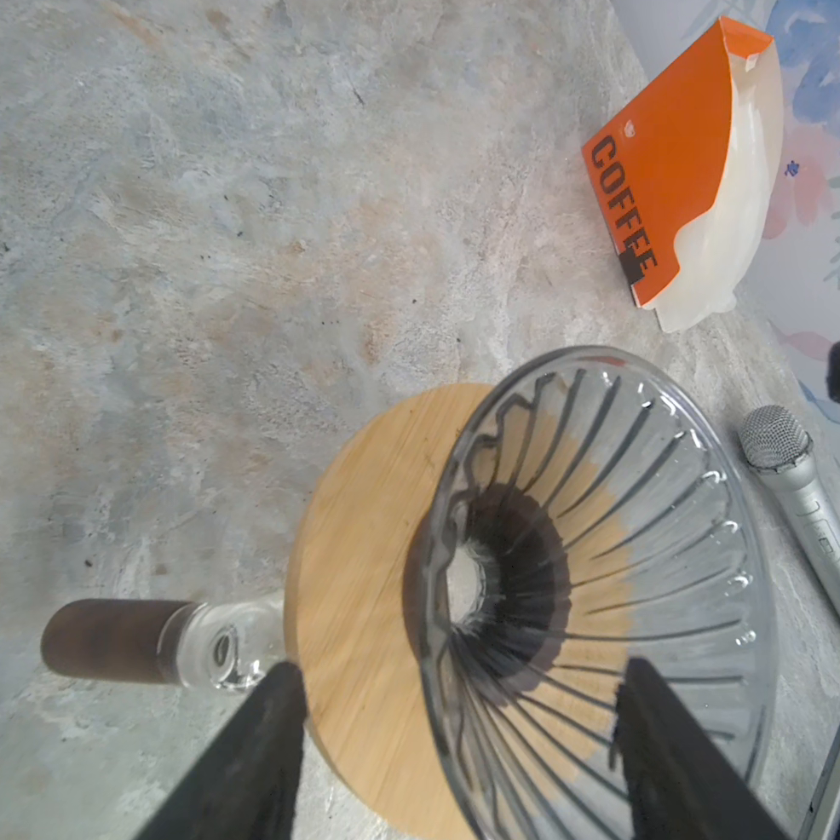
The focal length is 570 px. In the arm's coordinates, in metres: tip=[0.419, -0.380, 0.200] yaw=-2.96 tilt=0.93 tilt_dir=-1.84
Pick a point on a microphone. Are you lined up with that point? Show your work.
Microphone: pixel (774, 439)
Spot straight below the gripper: (435, 684)
Gap right in the picture ≈ 0.373 m
Gap up in the picture ≈ 0.107 m
Picture right, in the arm's axes = (cos(yaw), sin(yaw)) = (cos(-2.96), sin(-2.96)) = (-0.984, -0.181)
Picture up, in the arm's axes = (-sin(yaw), cos(yaw)) = (0.181, -0.984)
Move = gap right · picture right + gap up · picture up = 0.373 · (-0.984, -0.181) + 0.107 · (0.181, -0.984) = (-0.348, -0.173) m
New position = tip + move = (0.419, -0.380) + (-0.348, -0.173) = (0.071, -0.553) m
Length of the move = √((-0.348)² + (-0.173)²) = 0.389 m
Lined up (within 0.02 m)? 0.389 ≥ 0.02, so no
